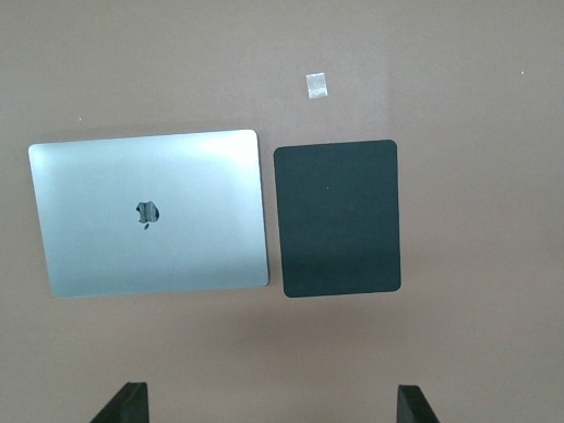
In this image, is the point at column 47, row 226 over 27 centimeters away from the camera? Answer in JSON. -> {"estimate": true}
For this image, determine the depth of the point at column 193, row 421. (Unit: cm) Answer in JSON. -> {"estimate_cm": 62.0}
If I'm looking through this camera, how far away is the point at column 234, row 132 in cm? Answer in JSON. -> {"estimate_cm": 55.8}
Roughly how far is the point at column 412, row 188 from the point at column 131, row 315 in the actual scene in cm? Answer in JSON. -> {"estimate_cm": 43.2}
